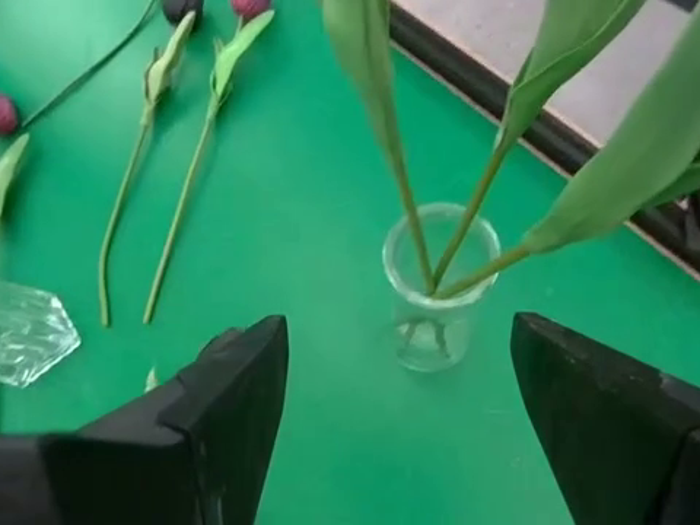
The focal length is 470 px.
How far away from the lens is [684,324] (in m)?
0.308

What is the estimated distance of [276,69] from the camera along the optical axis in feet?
1.425

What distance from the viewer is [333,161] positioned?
0.389m

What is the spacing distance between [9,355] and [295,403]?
226 mm

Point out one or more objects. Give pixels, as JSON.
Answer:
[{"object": "glass vase", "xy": [432, 305]}]

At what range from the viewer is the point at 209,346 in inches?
12.41

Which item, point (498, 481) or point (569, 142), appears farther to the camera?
point (569, 142)

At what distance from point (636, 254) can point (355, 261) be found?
0.645ft

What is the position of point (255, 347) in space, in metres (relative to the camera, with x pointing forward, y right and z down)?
(0.086, -0.017, 0.015)

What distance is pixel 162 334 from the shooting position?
1.152 feet

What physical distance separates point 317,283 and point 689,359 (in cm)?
24.9

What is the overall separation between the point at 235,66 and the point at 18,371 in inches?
12.31

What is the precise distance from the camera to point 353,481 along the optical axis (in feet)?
0.978

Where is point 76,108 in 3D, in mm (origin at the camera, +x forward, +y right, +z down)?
(448, -261, -147)

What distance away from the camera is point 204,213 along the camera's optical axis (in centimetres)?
38.6

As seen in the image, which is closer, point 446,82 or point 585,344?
point 585,344

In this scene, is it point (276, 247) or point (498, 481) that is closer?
point (498, 481)

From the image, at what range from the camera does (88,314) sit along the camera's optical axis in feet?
1.198
